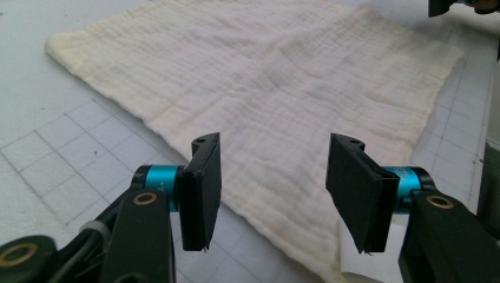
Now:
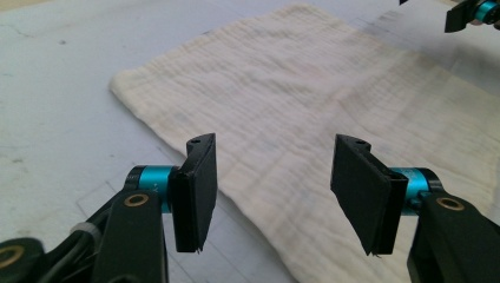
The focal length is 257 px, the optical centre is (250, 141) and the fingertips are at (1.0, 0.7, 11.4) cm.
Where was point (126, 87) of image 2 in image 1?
[62, 47]
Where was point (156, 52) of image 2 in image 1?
[98, 18]
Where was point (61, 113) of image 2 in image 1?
out of view
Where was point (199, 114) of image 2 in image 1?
[137, 68]
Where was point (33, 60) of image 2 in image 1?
out of view
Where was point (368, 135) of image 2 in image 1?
[308, 77]
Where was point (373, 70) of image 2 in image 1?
[319, 24]
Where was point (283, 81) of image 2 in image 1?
[227, 37]
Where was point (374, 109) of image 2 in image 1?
[318, 57]
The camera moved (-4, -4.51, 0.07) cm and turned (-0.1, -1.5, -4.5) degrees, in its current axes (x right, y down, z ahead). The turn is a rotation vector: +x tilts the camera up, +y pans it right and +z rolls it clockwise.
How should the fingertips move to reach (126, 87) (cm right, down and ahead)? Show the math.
In image 1: (62, 47)
Lens distortion: small
Without the rotation = (62, 47) rotated by (0.1, 1.5, 4.5) degrees = (80, 34)
Shift in y = 34 - 87 = -53 px
Pixels from centre = 34 - 141 = -107 px
Depth = (focal length × move down - pixels from centre × move ahead) / shift = (257 × (-4.51) - (-107) × 0.07) / (-53) = (-1159.07 - (-7.49)) / (-53) = -1151.58 / (-53) = 21.7 cm
Right of the camera = (x - centre x) × depth / focal length = (126 - 250) × 21.7 / 257 = -10.5 cm
Down from the camera = (y - centre y) × depth / focal length = (87 - 141) × 21.7 / 257 = -4.6 cm
From the fingertips = (right, down, depth) - fingertips = (-10.5, -4.6, 21.7) - (1.0, 0.7, 11.4) = (-11.5, -5.3, 10.3) cm
Is that point where the fingertips would close? no
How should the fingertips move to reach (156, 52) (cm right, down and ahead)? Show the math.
In image 1: (98, 18)
Lens distortion: small
Without the rotation = (98, 18) rotated by (0.1, 1.5, 4.5) degrees = (117, 8)
Shift in y = 8 - 52 = -44 px
Pixels from centre = 8 - 141 = -133 px
Depth = (focal length × move down - pixels from centre × move ahead) / shift = (257 × (-4.51) - (-133) × 0.07) / (-44) = (-1159.07 - (-9.31)) / (-44) = -1149.76 / (-44) = 26.1 cm
Right of the camera = (x - centre x) × depth / focal length = (156 - 250) × 26.1 / 257 = -9.5 cm
Down from the camera = (y - centre y) × depth / focal length = (52 - 141) × 26.1 / 257 = -9.0 cm
From the fingertips = (right, down, depth) - fingertips = (-9.5, -9.0, 26.1) - (1.0, 0.7, 11.4) = (-10.5, -9.7, 14.7) cm
Is that point where the fingertips would close? no
